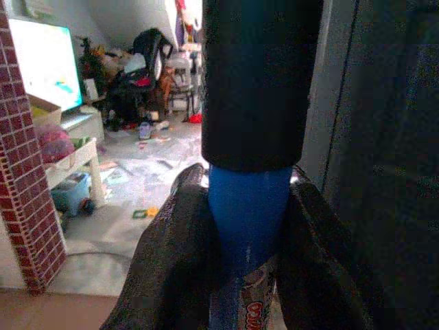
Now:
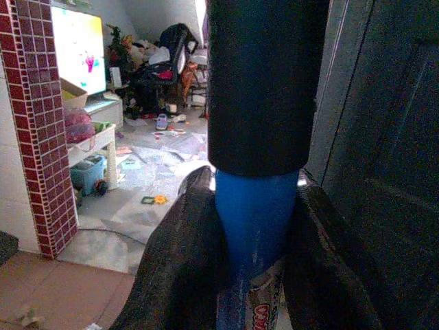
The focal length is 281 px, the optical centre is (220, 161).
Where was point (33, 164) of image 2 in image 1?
[6, 191]
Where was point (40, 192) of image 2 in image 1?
[18, 221]
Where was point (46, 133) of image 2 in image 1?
[17, 155]
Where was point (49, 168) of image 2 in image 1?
[26, 193]
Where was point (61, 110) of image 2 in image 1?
[32, 128]
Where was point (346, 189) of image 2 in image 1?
[352, 179]
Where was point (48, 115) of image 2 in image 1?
[17, 135]
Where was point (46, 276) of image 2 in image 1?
[35, 312]
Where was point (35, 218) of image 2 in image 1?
[16, 251]
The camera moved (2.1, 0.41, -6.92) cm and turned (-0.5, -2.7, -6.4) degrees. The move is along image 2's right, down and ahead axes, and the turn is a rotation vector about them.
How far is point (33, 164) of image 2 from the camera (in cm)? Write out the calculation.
Match in image 1: (6, 191)
Lens distortion: small
Corrected for the turn = (6, 191) rotated by (0.5, 2.7, 6.4) degrees = (25, 165)
Parallax in x = 25 - 33 = -8 px, too small to triangulate
Depth by eye: about 97.9 cm
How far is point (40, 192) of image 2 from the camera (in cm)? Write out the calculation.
Match in image 1: (18, 221)
Lens distortion: small
Corrected for the turn = (18, 221) rotated by (0.5, 2.7, 6.4) degrees = (33, 195)
Parallax in x = 33 - 40 = -7 px, too small to triangulate
Depth by eye: about 102.3 cm
